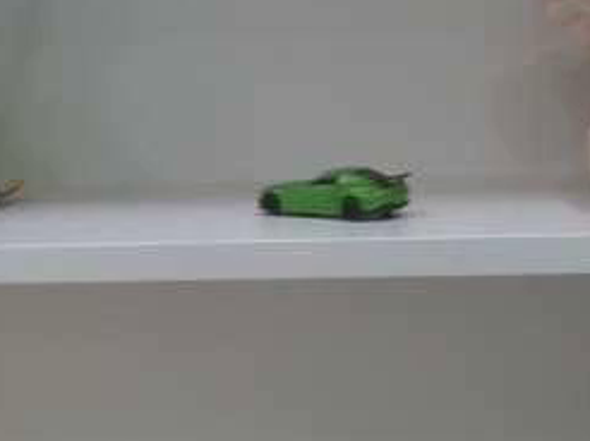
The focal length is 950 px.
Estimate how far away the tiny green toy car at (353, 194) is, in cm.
50.1
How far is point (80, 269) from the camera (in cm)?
43.5
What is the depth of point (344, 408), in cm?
69.1
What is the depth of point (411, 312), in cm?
67.2
